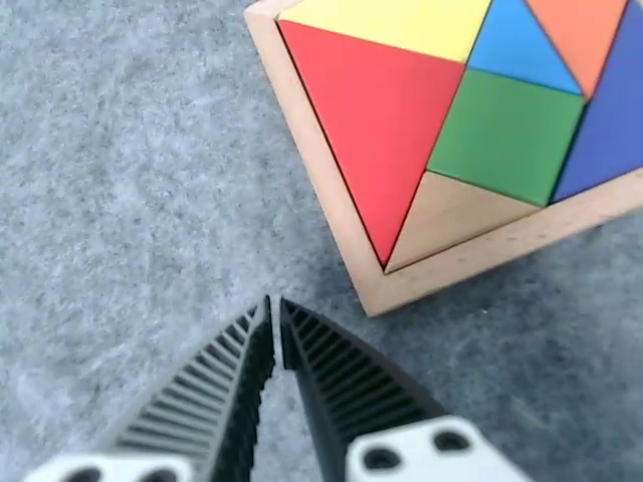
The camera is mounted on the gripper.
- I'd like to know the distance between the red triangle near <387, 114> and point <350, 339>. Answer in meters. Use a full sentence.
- The red triangle near <387, 114> and point <350, 339> sit about 0.073 meters from each other.
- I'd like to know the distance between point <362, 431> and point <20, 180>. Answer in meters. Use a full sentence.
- Point <362, 431> and point <20, 180> sit about 0.175 meters from each other.
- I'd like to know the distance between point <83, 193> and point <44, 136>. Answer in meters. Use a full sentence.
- Point <83, 193> and point <44, 136> sit about 0.034 meters from each other.
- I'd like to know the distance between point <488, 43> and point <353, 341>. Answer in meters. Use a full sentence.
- Point <488, 43> and point <353, 341> sit about 0.098 meters from each other.
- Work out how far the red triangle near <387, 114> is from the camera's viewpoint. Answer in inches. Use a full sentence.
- The red triangle near <387, 114> has a depth from the camera of 5.5 inches.
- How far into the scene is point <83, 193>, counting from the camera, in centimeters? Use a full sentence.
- The range from the camera to point <83, 193> is 17.4 centimeters.
